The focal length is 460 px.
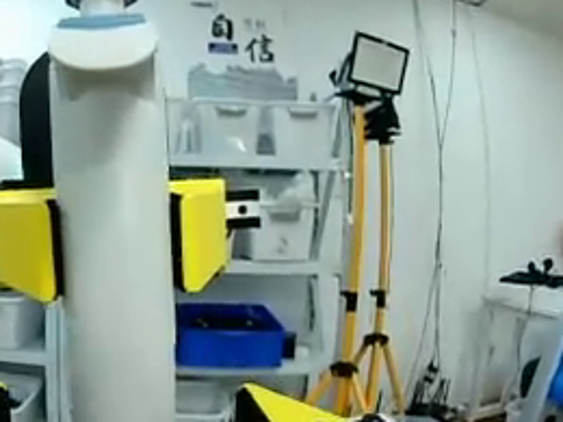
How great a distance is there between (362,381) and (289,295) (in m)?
0.631

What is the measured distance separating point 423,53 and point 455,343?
1.762 meters

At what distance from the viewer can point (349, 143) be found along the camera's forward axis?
188.3cm

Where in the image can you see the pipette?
(118, 282)

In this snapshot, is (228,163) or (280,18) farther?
(280,18)

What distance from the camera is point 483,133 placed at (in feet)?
9.196

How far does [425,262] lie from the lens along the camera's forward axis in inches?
102.41

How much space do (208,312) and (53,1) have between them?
1.927 metres

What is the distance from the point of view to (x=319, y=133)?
1902 millimetres

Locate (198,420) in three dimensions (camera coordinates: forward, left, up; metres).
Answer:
(1.720, 0.298, -0.860)

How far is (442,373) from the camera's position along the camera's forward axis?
8.682 feet

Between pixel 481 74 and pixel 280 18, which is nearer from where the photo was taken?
pixel 280 18

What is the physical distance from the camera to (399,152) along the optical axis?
2.593 m

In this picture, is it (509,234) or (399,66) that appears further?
(509,234)

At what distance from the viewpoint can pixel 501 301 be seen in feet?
7.386

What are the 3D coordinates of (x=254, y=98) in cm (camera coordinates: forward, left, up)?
(237.9, 12.5, 59.1)

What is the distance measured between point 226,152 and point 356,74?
61.5 cm

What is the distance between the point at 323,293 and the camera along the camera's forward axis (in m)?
2.345
